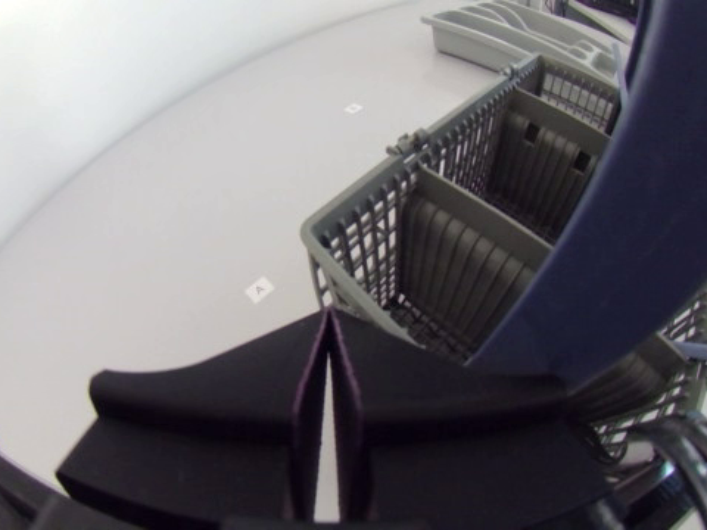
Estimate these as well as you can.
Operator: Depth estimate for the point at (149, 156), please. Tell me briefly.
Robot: The point at (149, 156) has a depth from the camera of 0.345 m.
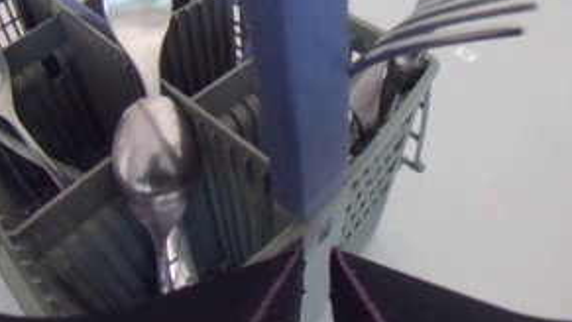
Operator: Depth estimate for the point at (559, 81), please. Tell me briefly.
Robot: The point at (559, 81) has a depth from the camera of 0.325 m.
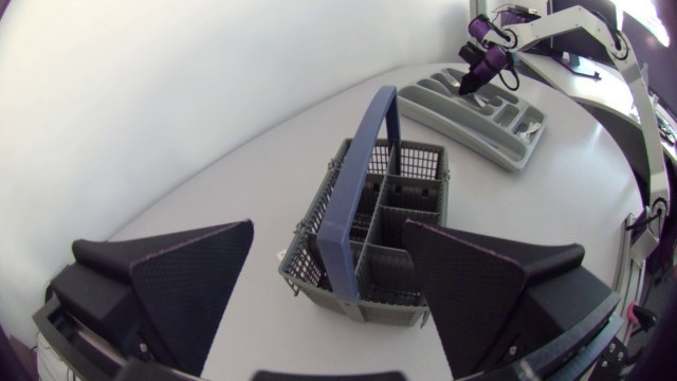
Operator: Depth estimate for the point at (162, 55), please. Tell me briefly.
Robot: The point at (162, 55) has a depth from the camera of 0.410 m.
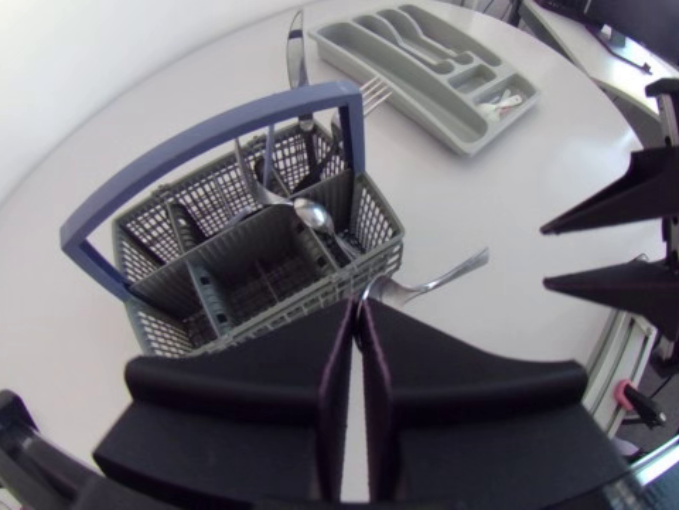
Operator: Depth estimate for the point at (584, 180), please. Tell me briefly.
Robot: The point at (584, 180) has a depth from the camera of 0.416 m.
